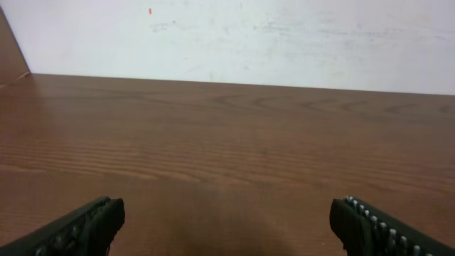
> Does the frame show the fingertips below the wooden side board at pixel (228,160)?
Yes.
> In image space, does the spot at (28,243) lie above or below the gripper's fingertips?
The spot at (28,243) appears below the gripper's fingertips in the photo.
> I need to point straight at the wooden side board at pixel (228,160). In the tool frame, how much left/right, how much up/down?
Shift 0.1cm left and 13.4cm down.
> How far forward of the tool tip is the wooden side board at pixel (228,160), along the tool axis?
23.5cm in the pointing direction.
